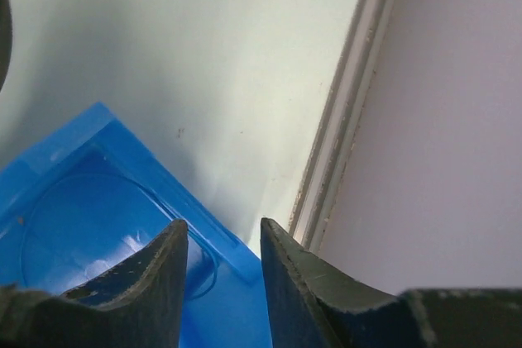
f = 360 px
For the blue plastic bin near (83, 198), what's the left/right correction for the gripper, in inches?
Roughly 3.7 in left for the blue plastic bin near (83, 198).
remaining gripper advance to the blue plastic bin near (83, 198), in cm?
Estimated 6.0 cm.
